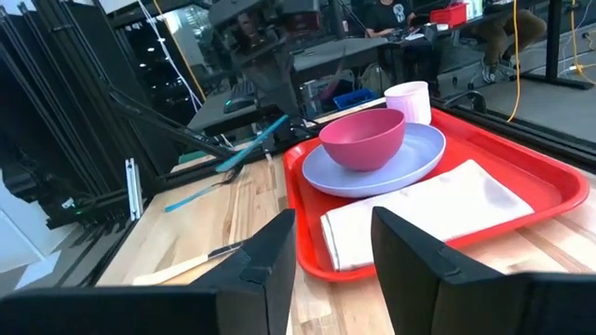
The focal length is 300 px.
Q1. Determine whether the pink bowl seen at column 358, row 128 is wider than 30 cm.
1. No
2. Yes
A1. 1

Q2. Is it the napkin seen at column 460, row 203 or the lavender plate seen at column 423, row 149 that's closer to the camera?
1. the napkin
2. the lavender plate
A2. 1

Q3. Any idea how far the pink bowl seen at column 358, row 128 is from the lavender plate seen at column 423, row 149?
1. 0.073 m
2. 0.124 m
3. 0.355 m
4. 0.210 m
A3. 2

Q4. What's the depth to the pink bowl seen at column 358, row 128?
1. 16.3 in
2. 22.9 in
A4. 2

